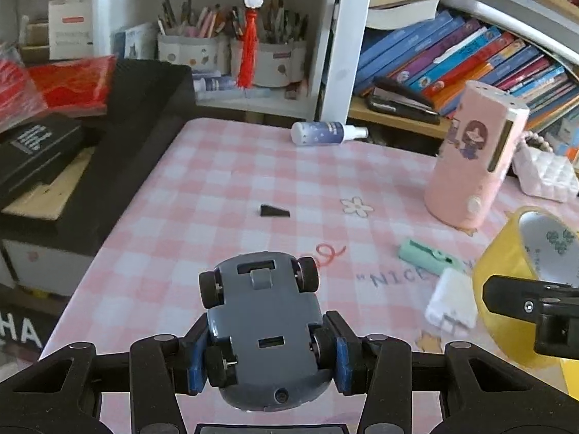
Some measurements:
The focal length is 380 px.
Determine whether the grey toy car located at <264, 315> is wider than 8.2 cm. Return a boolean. False
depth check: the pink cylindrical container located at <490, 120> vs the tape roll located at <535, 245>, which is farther The farther one is the pink cylindrical container.
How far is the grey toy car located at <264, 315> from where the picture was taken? I'd say 12.1 cm.
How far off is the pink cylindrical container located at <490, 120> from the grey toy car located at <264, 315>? approx 34.4 cm
